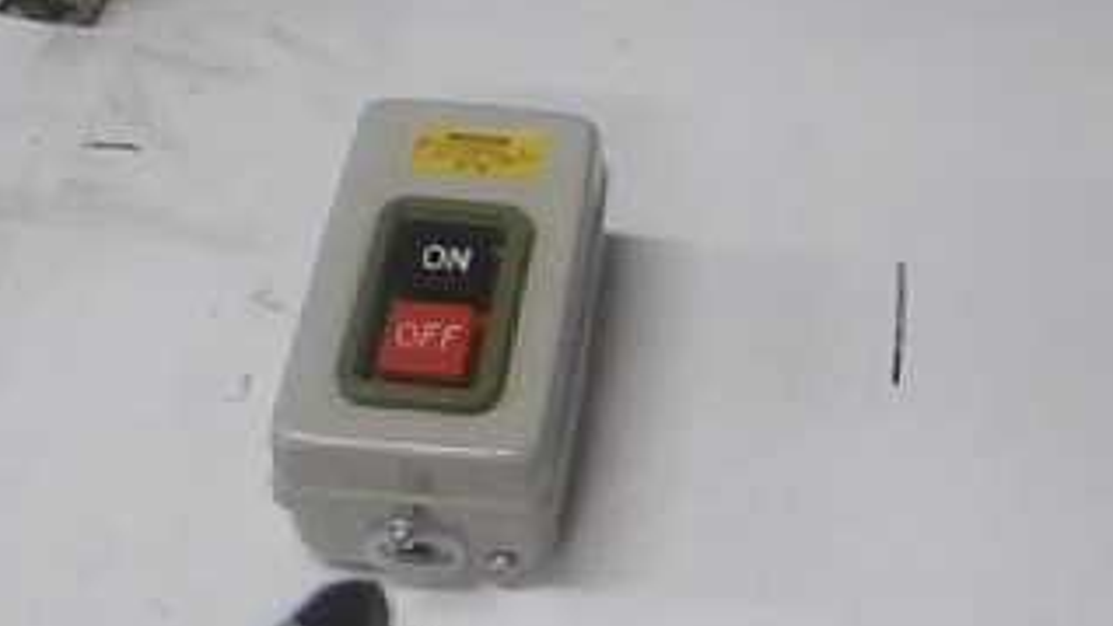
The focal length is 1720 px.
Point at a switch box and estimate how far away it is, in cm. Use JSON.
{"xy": [435, 375], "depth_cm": 34.6}
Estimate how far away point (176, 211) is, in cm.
43.5
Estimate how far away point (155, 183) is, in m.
0.440
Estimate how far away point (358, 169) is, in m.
0.382
